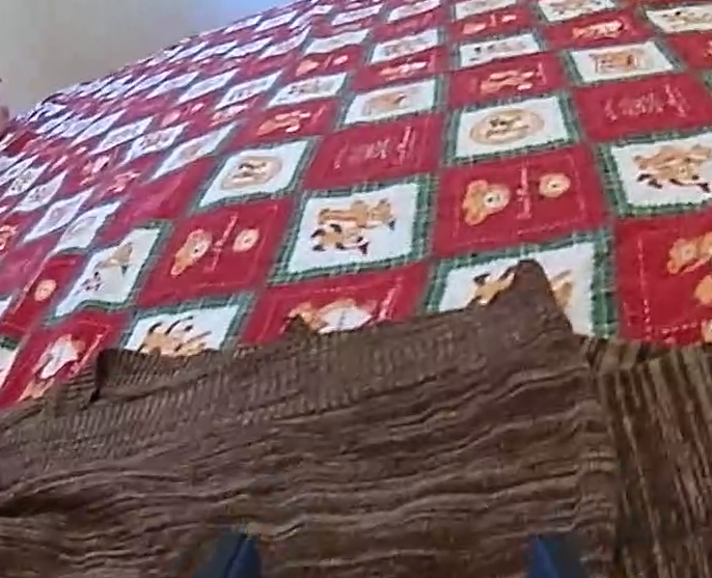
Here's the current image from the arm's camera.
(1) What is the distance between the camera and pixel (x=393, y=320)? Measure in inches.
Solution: 10.7
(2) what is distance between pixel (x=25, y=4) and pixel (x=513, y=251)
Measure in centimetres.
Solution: 236.8
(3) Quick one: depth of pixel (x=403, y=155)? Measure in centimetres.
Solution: 42.5
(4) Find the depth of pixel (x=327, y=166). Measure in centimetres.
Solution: 44.4
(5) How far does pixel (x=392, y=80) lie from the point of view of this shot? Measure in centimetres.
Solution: 56.5
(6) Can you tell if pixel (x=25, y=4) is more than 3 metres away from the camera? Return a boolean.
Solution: False
